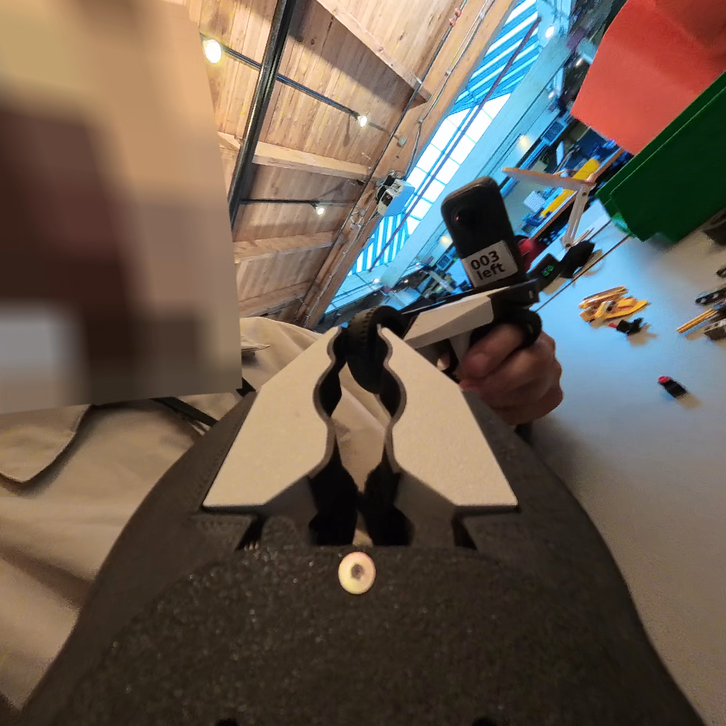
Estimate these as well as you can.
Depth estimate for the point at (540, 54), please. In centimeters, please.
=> It's 489.4 cm away.
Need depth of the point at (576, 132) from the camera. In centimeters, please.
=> Around 479.2 cm.
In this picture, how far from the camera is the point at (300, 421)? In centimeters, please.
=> Roughly 8.3 cm.
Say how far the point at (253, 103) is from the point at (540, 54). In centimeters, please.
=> Just about 533.5 cm.
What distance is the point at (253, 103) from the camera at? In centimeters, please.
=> Maybe 239.8 cm.
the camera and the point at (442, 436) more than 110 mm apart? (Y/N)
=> N.
